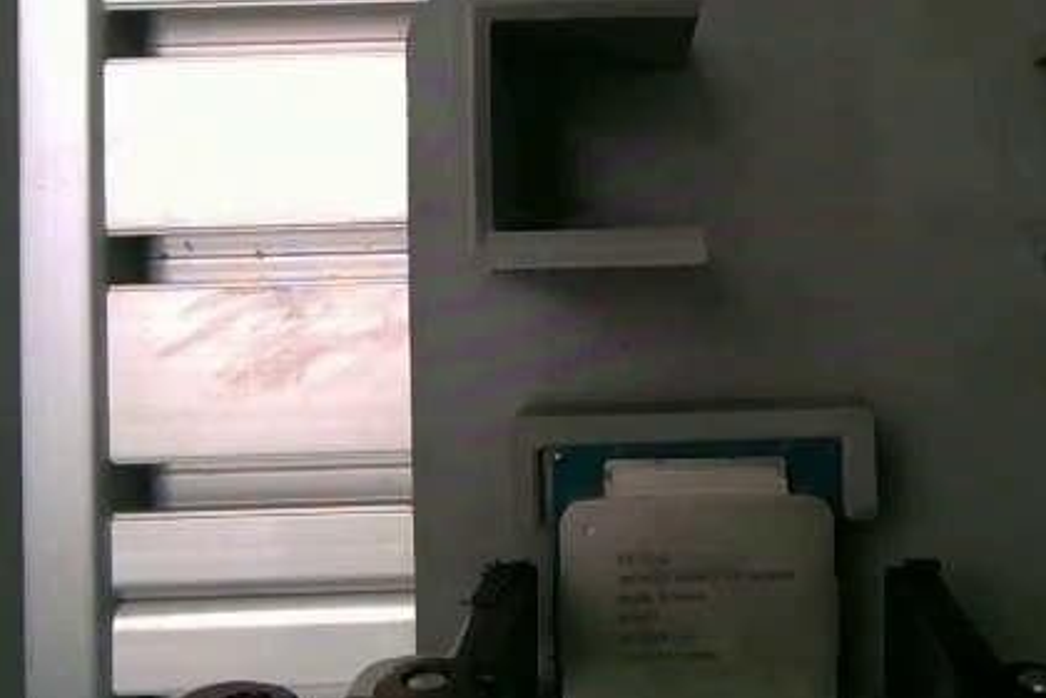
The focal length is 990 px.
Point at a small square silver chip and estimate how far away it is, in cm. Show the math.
Pixel: (696, 602)
Endpoints: (559, 621), (838, 621)
Span in the image = 838 - 559 = 279 px
True span ≈ 4.3 cm
Depth = focal length × true span / span in the image = 990 × 4.3 / 279 = 15.3 cm
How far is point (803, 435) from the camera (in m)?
0.156
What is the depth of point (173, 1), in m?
0.174
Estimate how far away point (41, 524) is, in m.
0.170
